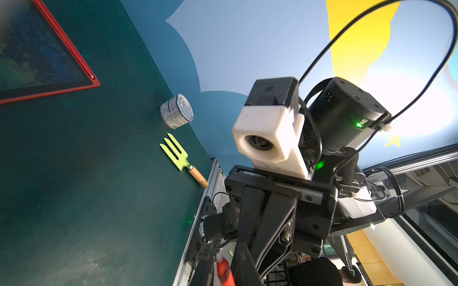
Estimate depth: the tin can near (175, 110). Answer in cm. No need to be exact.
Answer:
around 41 centimeters
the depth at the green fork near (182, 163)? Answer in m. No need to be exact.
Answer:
around 0.44 meters
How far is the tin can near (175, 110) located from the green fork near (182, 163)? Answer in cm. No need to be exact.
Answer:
around 13 centimeters
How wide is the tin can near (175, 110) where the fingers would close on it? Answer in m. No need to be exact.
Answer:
around 0.09 meters
